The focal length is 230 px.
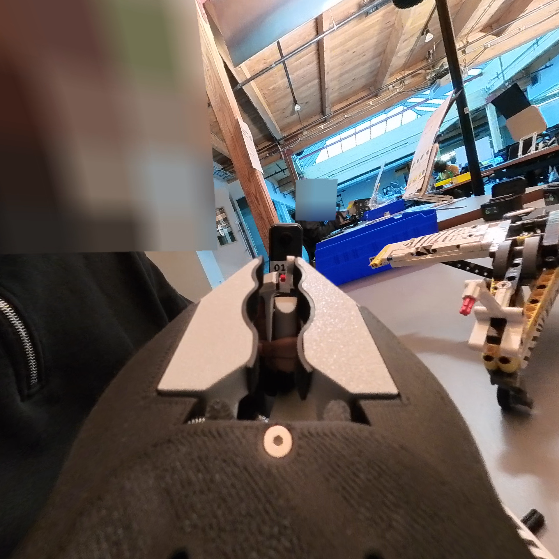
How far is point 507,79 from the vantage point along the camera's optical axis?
15.990 ft

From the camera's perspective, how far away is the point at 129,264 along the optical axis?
0.310 metres

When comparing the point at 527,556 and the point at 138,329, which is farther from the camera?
the point at 138,329

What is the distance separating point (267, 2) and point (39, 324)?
2.797 meters

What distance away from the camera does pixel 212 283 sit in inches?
168.94

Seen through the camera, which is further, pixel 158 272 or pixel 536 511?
pixel 158 272

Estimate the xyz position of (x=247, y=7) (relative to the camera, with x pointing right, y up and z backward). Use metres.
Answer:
(-0.256, 2.208, -1.902)

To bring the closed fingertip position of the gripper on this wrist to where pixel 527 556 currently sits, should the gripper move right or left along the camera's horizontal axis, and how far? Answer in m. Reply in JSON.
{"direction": "right", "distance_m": 0.042}

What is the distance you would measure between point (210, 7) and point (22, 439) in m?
3.012

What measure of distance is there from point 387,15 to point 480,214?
4.770 m

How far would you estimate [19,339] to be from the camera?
0.181 metres

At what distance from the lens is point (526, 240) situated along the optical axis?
185mm

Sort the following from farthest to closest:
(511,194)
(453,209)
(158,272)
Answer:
(453,209)
(511,194)
(158,272)

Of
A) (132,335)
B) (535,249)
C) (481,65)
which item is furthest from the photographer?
(481,65)

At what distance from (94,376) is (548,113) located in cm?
709.9

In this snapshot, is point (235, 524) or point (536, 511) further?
point (536, 511)

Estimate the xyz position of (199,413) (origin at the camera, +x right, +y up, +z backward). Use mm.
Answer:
(-21, -35, -62)

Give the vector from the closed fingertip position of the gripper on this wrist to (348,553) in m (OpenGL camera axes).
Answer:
(0.011, -0.057, 0.116)

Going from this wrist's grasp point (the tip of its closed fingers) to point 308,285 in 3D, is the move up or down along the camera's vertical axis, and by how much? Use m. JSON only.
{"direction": "down", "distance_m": 0.017}

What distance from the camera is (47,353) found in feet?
0.653

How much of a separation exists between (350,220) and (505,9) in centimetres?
579.0

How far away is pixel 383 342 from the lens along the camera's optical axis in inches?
3.08

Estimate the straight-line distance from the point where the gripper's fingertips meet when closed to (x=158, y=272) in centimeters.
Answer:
30.2

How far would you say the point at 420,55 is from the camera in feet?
15.877

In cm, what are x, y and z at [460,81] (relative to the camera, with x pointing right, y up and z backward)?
(99.7, 108.9, -129.3)

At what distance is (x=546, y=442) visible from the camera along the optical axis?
0.435 ft

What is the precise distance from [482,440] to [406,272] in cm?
40.1
